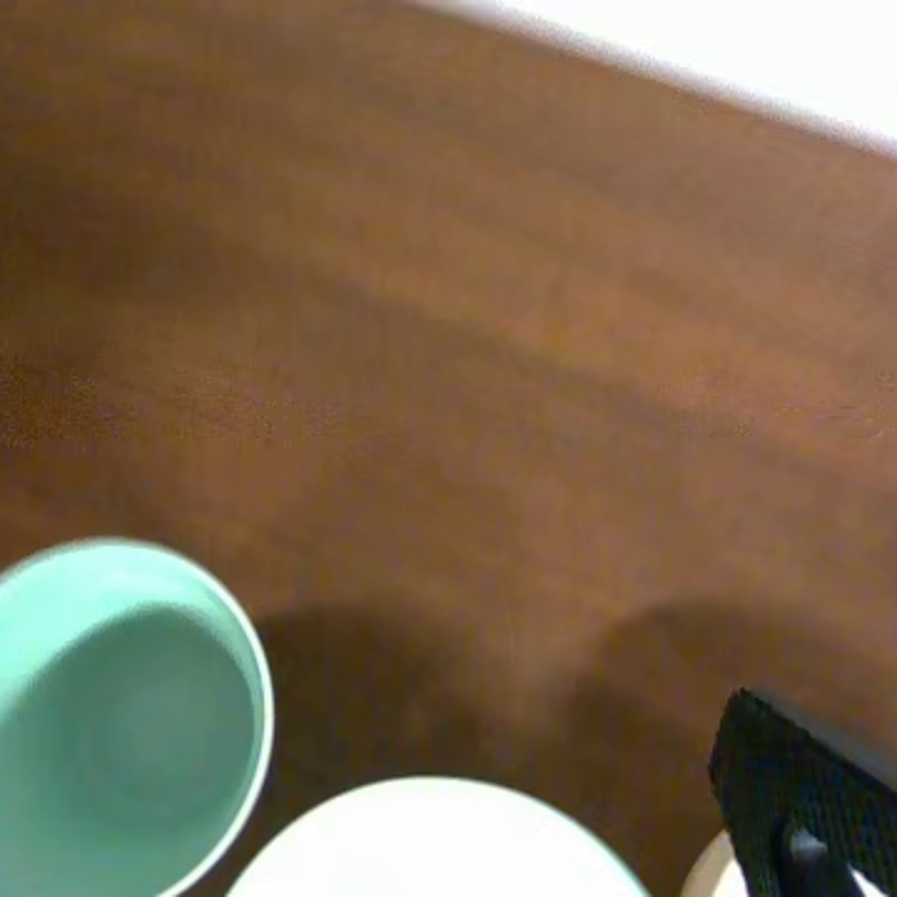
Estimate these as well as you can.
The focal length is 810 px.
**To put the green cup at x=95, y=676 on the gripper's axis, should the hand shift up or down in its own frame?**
Down

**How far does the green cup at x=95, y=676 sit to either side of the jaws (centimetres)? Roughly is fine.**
Left by 8 centimetres

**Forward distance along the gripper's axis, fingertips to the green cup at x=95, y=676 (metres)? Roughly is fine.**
0.12 metres

